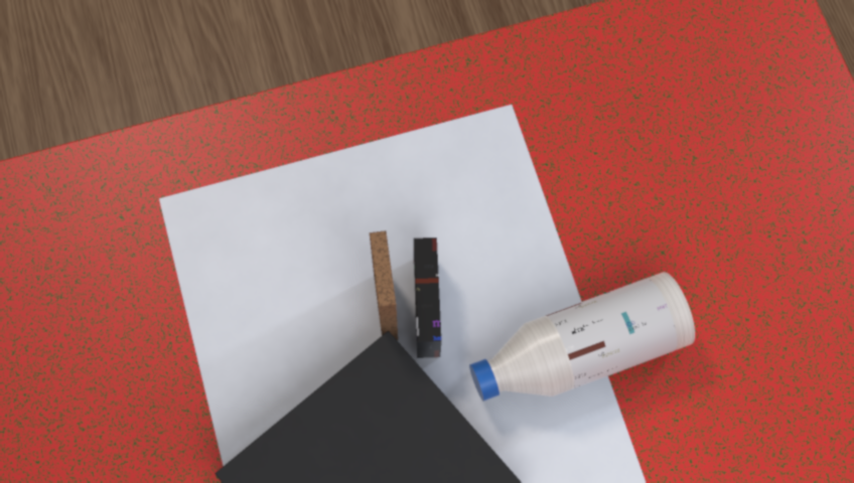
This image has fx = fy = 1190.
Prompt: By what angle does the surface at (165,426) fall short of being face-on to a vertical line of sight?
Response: 0°

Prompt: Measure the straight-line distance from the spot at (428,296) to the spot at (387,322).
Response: 4 centimeters

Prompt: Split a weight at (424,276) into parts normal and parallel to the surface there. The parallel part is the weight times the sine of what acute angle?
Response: 0°

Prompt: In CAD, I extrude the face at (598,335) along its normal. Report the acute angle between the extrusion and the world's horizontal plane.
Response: 81°

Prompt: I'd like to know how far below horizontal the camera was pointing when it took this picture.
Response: 70°

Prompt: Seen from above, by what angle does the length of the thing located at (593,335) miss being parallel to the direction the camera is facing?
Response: 68°

